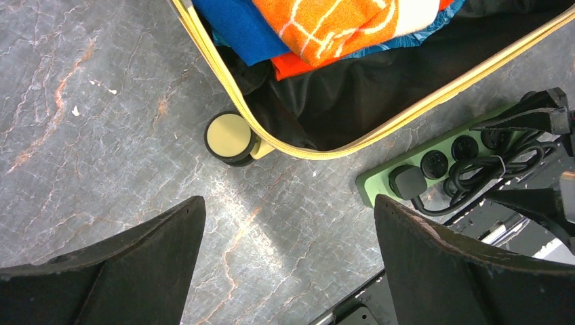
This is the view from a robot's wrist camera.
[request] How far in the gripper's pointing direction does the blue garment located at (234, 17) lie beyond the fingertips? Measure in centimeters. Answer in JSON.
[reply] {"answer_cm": 20.1}
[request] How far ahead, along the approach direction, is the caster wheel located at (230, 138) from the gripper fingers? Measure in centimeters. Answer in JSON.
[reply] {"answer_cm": 13.3}
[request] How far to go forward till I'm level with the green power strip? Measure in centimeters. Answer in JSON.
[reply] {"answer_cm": 12.9}
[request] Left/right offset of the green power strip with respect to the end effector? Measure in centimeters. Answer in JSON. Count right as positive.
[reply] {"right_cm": 10.1}
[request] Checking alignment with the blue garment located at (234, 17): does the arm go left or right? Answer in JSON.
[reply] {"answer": "left"}
